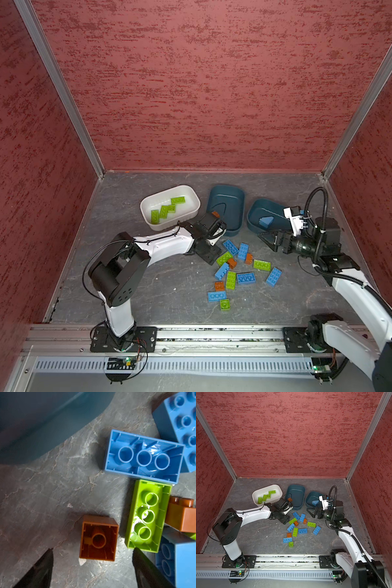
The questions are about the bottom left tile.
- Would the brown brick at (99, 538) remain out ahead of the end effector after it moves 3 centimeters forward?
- no
